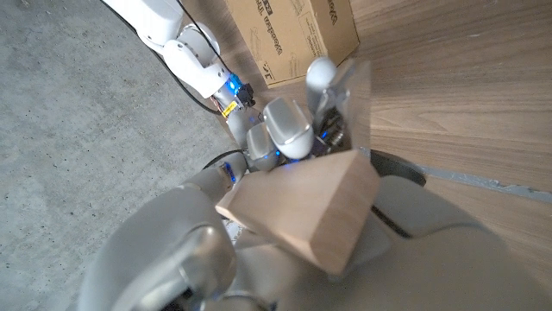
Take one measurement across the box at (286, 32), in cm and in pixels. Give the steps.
True size ≈ 15.9 cm
Edges: (246, 44), (352, 15)
Size in the image = sqrt((352 - 246)^2 + (44 - 15)^2) = 110 px
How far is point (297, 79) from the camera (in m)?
0.289
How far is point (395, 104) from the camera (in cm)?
28.3
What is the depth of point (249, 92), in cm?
38.6
